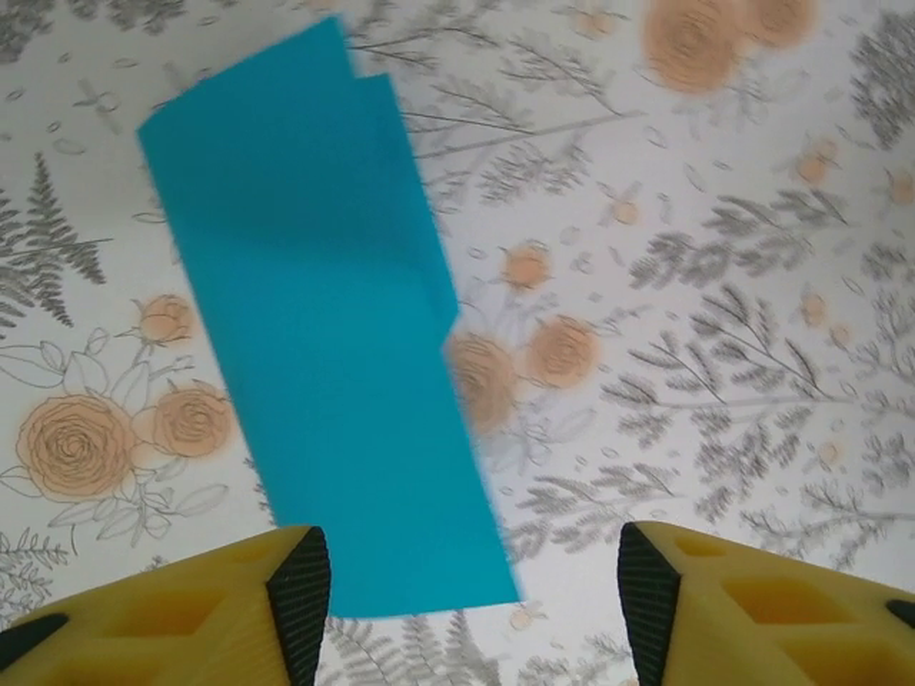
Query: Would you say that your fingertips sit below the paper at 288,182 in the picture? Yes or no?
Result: yes
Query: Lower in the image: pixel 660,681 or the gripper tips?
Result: pixel 660,681
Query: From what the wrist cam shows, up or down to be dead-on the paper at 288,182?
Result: up
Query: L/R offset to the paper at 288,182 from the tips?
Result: left by 6.4 cm
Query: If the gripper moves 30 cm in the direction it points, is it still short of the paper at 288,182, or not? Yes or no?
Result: no
